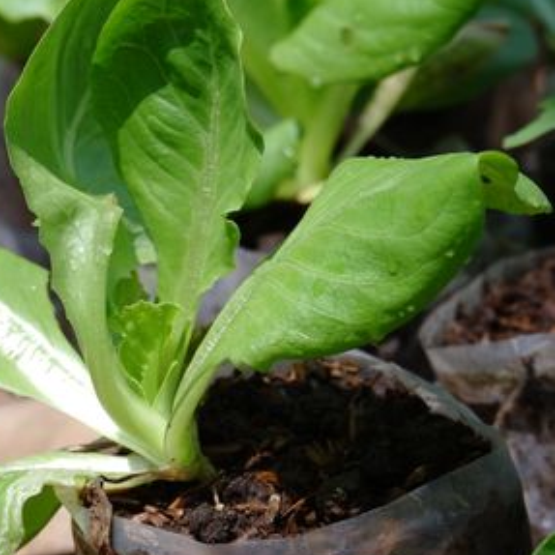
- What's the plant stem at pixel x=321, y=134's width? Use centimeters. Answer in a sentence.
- The plant stem at pixel x=321, y=134 is approximately 1.1 centimeters in width.
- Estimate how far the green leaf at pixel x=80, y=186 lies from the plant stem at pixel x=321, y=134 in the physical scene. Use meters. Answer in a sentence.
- The real-world distance between the plant stem at pixel x=321, y=134 and the green leaf at pixel x=80, y=186 is approximately 0.160 meters.
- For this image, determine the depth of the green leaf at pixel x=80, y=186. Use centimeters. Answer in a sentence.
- The distance from the camera to the green leaf at pixel x=80, y=186 is 70.6 centimeters.
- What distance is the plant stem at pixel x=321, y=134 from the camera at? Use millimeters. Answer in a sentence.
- The camera is separated from the plant stem at pixel x=321, y=134 by 844 millimeters.
